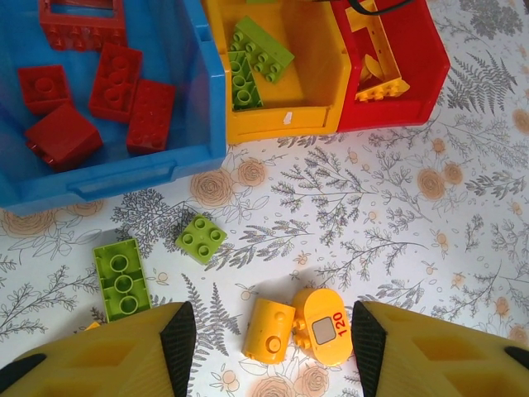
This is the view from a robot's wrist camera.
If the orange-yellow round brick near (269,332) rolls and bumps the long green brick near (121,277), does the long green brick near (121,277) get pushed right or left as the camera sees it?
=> Left
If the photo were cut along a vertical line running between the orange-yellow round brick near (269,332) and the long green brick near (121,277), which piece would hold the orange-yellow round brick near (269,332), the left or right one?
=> Right
